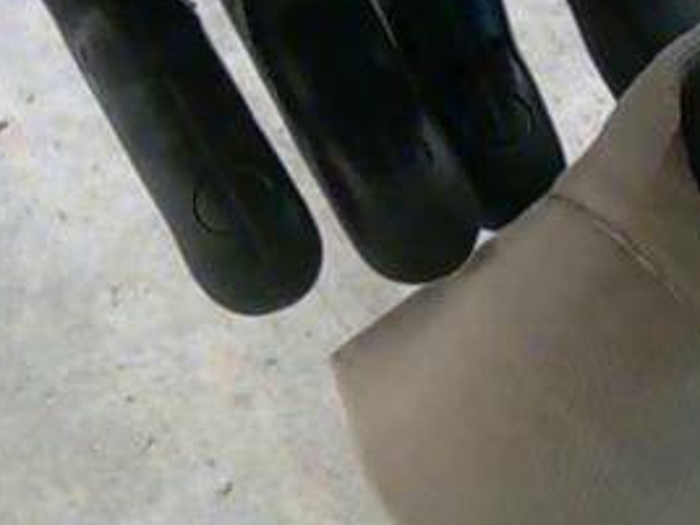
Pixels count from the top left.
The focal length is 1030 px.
If you stretched a string from point (1, 168) straight to point (111, 155), how long would it be? (in m) Answer in JSON.
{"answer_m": 0.073}
depth from camera for point (306, 455)
(in m) Answer in JSON.
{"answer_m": 0.714}
How far does the camera sit from point (267, 413)? (in m) Answer in JSON.
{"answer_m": 0.722}
Find the real distance, not the image one, between point (48, 406) and point (267, 413). (in m) Answer in JSON.
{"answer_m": 0.141}
Find the depth of point (48, 406). (in m) Answer in JSON.
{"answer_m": 0.717}
dist point (306, 455) to point (69, 429)? (in m) Answer in JSON.
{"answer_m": 0.155}
